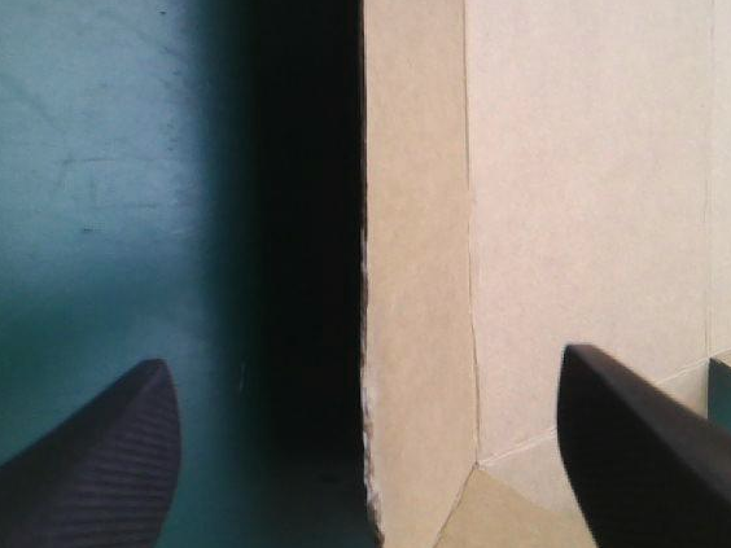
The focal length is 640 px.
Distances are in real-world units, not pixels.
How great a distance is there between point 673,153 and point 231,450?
0.263 m

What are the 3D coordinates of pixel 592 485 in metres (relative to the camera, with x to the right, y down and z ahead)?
(0.037, 0.034, 0.108)

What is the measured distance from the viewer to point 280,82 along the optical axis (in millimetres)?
203

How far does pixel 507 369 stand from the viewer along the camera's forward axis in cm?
27.4

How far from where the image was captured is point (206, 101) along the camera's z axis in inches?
7.49

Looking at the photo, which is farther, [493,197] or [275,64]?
[493,197]

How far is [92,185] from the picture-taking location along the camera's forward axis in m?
0.175

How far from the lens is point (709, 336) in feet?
1.200

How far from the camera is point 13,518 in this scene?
0.071 meters

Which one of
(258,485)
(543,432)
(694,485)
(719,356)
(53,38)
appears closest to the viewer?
(694,485)

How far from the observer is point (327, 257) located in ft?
0.720

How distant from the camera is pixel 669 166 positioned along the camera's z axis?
329mm

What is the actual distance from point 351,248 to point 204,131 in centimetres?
6.5

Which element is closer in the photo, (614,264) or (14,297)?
(14,297)

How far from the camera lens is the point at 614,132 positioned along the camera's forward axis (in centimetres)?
30.2

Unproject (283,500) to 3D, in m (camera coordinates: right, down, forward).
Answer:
(-0.027, 0.075, 0.219)

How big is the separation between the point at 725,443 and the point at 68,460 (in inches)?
3.30

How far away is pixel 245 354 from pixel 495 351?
11.2cm

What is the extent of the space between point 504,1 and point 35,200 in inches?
7.48

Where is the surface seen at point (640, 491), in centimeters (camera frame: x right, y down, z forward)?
(3.8, 3.0, 9.2)

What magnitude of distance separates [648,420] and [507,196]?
0.184 m

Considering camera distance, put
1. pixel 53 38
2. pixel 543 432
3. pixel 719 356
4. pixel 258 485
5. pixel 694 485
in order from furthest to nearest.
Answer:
pixel 719 356 > pixel 543 432 > pixel 258 485 > pixel 53 38 > pixel 694 485
